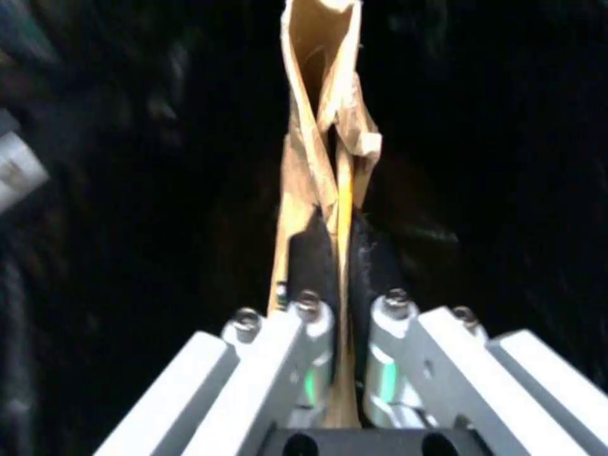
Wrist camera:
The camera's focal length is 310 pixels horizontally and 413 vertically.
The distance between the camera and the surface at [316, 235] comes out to 11.6cm.
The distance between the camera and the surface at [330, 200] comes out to 12.0cm.
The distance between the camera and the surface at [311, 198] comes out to 13.8cm.
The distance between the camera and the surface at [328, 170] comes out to 12.0cm.
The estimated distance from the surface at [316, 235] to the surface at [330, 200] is 1.2cm.
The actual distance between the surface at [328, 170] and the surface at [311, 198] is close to 2.1cm.
